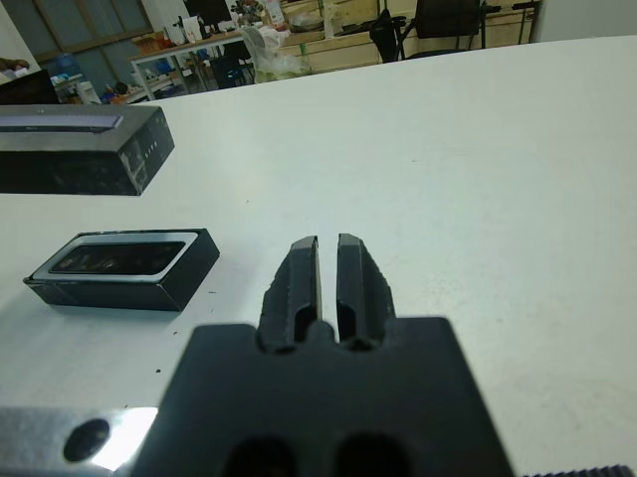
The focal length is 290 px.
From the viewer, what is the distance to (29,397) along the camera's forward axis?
137 mm

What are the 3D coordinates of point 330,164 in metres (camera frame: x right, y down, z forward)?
(0.002, -0.084, 0.273)

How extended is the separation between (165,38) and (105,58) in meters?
1.26

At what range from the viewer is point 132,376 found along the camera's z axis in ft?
0.45

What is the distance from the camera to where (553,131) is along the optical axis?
0.802ft

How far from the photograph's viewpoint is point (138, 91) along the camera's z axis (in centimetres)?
354.8

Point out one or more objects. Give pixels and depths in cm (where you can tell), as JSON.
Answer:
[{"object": "lid", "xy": [80, 145]}, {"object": "box", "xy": [124, 271], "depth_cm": 16.4}]

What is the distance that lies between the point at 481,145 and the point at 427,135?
0.05 m

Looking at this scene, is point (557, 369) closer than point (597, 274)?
Yes

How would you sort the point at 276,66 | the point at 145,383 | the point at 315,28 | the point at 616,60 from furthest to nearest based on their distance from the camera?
the point at 315,28
the point at 276,66
the point at 616,60
the point at 145,383

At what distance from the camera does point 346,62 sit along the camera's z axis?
2.23 metres

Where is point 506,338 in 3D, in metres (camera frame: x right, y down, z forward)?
(0.073, 0.034, 0.121)

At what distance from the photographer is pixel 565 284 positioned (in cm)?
13.5

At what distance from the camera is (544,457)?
9.0cm

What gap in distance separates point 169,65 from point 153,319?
454.0 centimetres

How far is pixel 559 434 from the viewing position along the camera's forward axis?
94 millimetres

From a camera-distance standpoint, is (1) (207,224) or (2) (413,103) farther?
(2) (413,103)

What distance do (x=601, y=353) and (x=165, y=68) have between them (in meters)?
4.73
